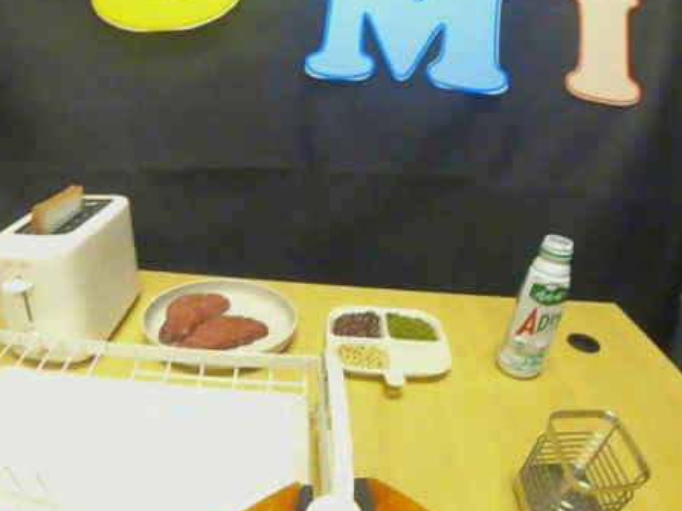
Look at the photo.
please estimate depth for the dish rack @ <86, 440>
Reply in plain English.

From where the picture was taken, the dish rack @ <86, 440> is about 40.6cm away.

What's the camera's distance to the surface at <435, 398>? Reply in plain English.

Relative to the camera, the surface at <435, 398> sits at a depth of 54.1cm.

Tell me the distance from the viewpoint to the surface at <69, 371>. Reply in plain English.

The distance between the lens and the surface at <69, 371> is 50.4cm.

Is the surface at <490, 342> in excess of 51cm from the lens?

yes

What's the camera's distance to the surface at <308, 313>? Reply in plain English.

The distance between the lens and the surface at <308, 313> is 71.4cm.

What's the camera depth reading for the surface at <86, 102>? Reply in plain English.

From where the picture was taken, the surface at <86, 102> is about 75.7cm away.

